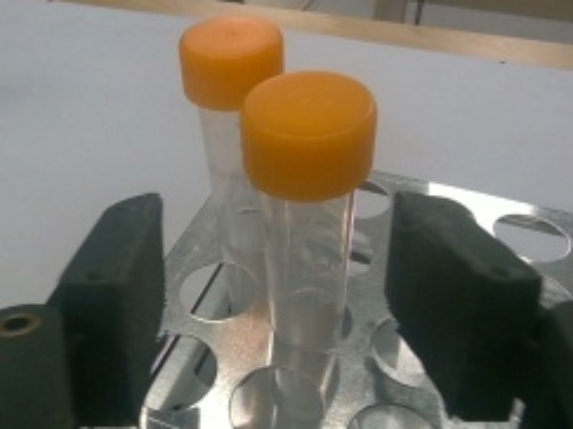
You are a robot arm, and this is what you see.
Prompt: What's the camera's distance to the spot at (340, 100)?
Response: That's 7.9 centimetres.

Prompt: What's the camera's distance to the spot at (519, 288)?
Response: That's 7.4 centimetres.

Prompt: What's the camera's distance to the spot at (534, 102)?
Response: That's 34.8 centimetres.

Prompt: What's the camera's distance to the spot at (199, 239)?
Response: That's 13.6 centimetres.

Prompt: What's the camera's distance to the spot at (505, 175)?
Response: That's 28.7 centimetres.

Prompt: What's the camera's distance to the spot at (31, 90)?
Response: That's 34.4 centimetres.

